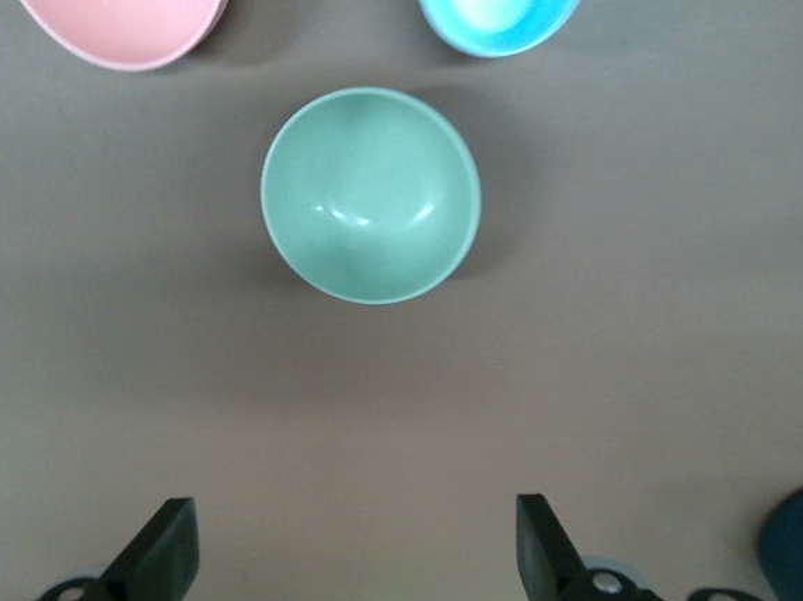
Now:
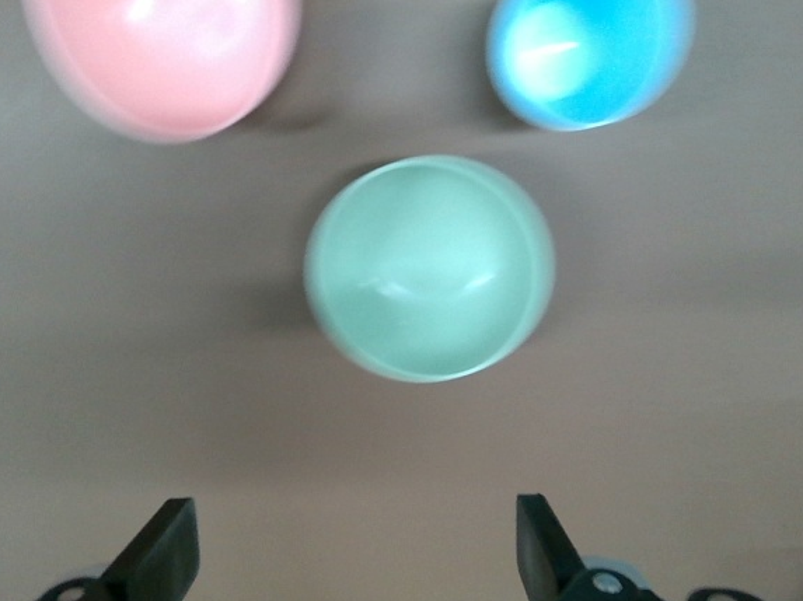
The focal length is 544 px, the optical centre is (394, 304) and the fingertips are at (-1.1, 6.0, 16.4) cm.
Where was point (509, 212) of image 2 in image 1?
[444, 140]
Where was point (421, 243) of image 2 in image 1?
[367, 172]
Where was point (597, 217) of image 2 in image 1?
[538, 151]
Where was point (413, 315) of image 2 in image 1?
[364, 243]
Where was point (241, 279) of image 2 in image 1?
[208, 208]
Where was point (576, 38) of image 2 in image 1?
out of view
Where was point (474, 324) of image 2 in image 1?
[419, 249]
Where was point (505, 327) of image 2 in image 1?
[446, 251]
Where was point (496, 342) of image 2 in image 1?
[441, 266]
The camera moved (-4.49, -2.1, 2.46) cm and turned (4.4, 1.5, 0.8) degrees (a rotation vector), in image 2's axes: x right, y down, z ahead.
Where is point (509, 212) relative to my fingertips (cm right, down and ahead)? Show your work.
Same point in image 1: (444, 140)
Lens distortion: small
Without the rotation = (444, 140) rotated by (-4.4, -1.5, -0.8) degrees = (427, 184)
Disparity in x = 427 − 509 = -82 px
Pixels from centre = 427 − 394 = 33 px
Depth = (focal length × move right − pixels from centre × move ahead) ÷ disparity = (544 × (-4.49) − 33 × 2.46) ÷ (-82) = (-2442.56 − 81.18) ÷ (-82) = -2523.74 ÷ (-82) = 30.8 cm
Right of the camera = (x − centre x) × depth ÷ focal length = (509 − 394) × 30.8 ÷ 544 = 6.5 cm
Down from the camera = (y − centre y) × depth ÷ focal length = (212 − 304) × 30.8 ÷ 544 = -5.2 cm
From the fingertips = (right, down, depth) − fingertips = (6.5, -5.2, 30.8) − (-1.1, 6.0, 16.4) = (7.6, -11.2, 14.4) cm
Would the fingertips close on that exact spot? no
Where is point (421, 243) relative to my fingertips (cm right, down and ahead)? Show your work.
Same point in image 1: (367, 172)
Lens distortion: small
Without the rotation = (367, 172) rotated by (-4.4, -1.5, -0.8) degrees = (352, 216)
Disparity in x = 352 − 421 = -69 px
Pixels from centre = 352 − 394 = -42 px
Depth = (focal length × move right − pixels from centre × move ahead) ÷ disparity = (544 × (-4.49) − (-42) × 2.46) ÷ (-69) = (-2442.56 − (-103.32)) ÷ (-69) = -2339.24 ÷ (-69) = 33.9 cm
Right of the camera = (x − centre x) × depth ÷ focal length = (421 − 394) × 33.9 ÷ 544 = 1.7 cm
Down from the camera = (y − centre y) × depth ÷ focal length = (243 − 304) × 33.9 ÷ 544 = -3.8 cm
From the fingertips = (right, down, depth) − fingertips = (1.7, -3.8, 33.9) − (-1.1, 6.0, 16.4) = (2.8, -9.8, 17.5) cm
Would the fingertips close on that exact spot? no
